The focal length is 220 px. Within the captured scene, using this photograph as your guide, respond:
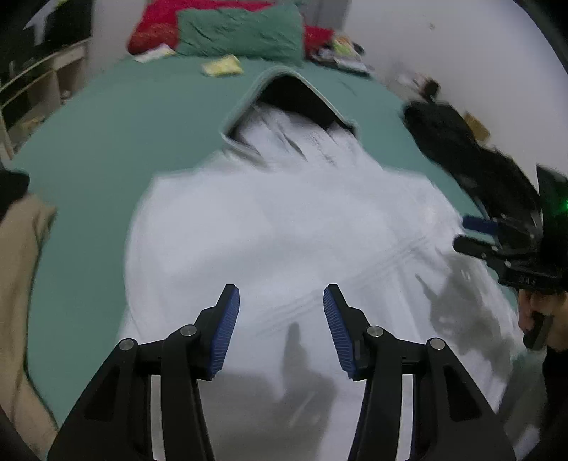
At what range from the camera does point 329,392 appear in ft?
0.448

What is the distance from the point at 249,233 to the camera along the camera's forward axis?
204 mm

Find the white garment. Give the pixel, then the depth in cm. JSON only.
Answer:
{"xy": [284, 241], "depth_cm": 20.7}

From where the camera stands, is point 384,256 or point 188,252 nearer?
point 188,252

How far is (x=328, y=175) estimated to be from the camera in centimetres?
28.9

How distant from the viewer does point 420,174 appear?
37.8cm

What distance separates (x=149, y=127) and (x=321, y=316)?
15.07 inches

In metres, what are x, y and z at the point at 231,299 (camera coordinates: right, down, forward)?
(-0.025, 0.034, 0.104)

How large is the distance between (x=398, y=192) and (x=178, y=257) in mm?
309

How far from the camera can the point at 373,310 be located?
0.606 feet

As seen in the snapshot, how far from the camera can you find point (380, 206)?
0.271 metres

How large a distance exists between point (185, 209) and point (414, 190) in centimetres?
34.2

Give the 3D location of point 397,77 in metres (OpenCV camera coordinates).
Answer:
(1.162, -1.557, 1.574)

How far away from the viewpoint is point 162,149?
0.877 feet

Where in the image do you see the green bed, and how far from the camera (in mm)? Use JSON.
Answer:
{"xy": [106, 141], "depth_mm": 261}

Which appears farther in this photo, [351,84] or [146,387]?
[351,84]

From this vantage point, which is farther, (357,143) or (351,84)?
(351,84)

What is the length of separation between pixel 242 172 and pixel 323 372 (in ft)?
0.732

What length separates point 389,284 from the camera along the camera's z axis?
8.06 inches
